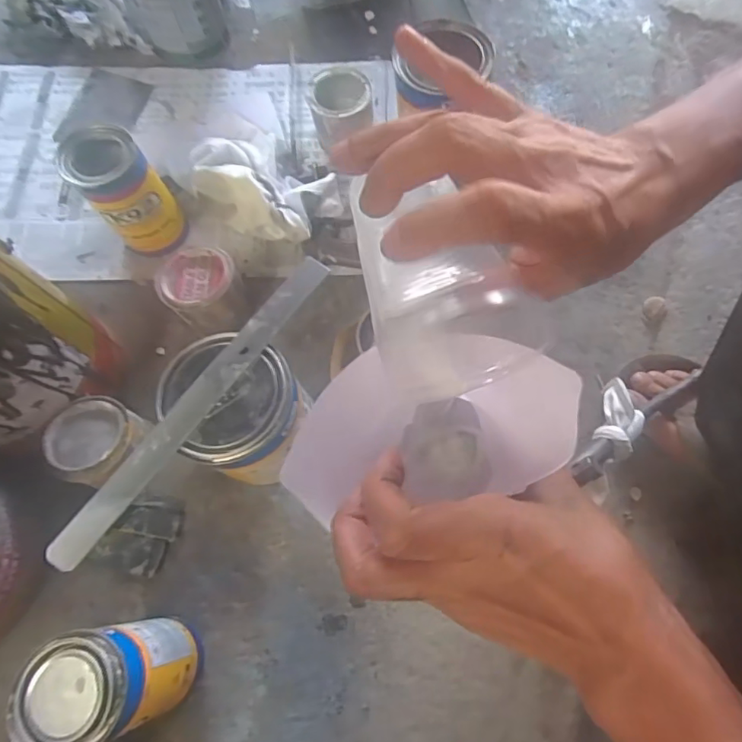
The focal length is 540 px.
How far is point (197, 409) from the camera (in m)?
0.41
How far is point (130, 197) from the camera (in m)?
0.54
